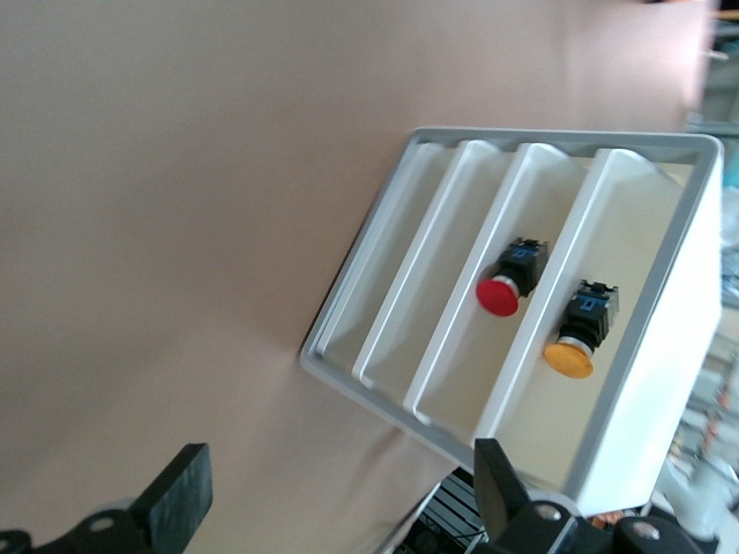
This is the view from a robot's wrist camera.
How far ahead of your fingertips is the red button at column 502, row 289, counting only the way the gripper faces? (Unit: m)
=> I'd say 0.210 m.
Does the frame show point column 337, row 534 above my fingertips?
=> No.
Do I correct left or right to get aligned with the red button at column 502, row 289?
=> My answer: right.
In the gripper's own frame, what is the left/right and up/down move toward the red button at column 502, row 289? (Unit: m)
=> You'd move 0.117 m right and 0.038 m up.
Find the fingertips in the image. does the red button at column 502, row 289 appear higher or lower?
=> The red button at column 502, row 289 is higher in the image.
